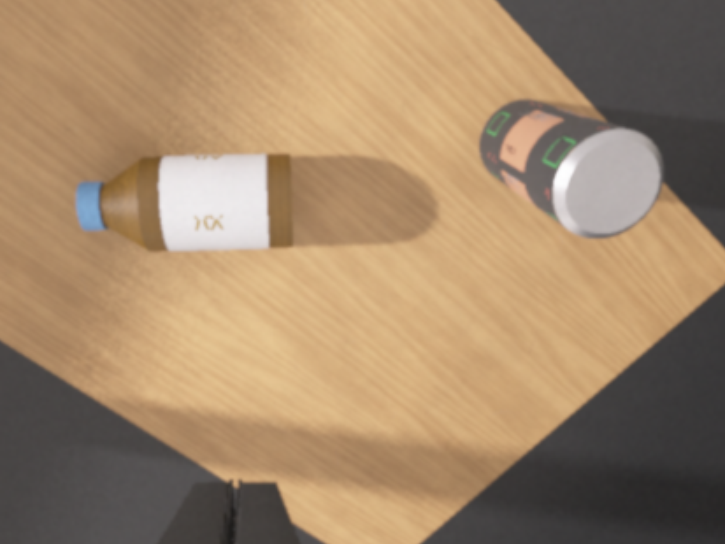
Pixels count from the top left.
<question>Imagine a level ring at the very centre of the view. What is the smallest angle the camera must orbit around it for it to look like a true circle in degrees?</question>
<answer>around 22°</answer>
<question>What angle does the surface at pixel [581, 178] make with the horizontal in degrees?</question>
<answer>around 0°</answer>
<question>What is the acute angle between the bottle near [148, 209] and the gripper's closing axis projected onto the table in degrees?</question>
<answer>around 1°</answer>
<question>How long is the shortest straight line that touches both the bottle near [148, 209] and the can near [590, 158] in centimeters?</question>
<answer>around 12.4 centimetres</answer>
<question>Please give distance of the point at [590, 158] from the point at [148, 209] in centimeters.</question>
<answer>around 23.8 centimetres</answer>
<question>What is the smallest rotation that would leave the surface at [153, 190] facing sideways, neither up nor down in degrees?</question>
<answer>around 59°</answer>
